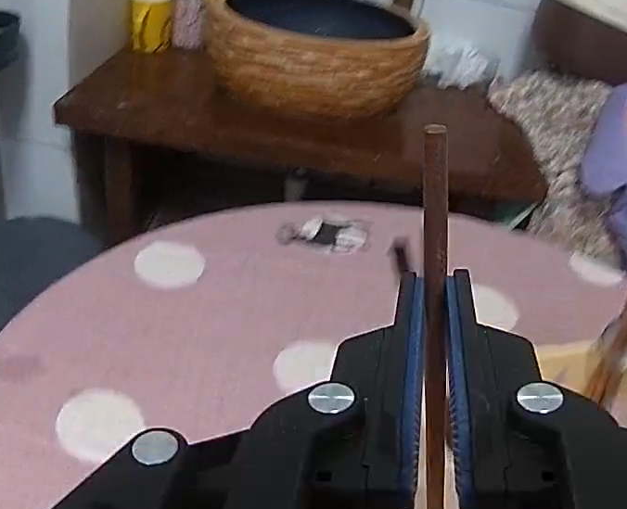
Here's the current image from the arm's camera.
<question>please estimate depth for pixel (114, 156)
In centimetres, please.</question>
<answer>Roughly 89.1 cm.</answer>
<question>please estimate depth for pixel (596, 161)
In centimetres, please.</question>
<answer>Roughly 78.5 cm.</answer>
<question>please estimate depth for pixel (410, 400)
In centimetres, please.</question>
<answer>Roughly 7.8 cm.</answer>
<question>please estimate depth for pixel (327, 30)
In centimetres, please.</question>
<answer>Roughly 106.0 cm.</answer>
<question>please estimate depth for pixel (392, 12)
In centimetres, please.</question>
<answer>Roughly 100.0 cm.</answer>
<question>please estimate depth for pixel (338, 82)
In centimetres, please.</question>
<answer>Roughly 80.4 cm.</answer>
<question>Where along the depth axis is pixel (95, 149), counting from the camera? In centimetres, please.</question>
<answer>Roughly 99.7 cm.</answer>
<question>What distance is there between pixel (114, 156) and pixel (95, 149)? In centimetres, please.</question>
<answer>Roughly 13.6 cm.</answer>
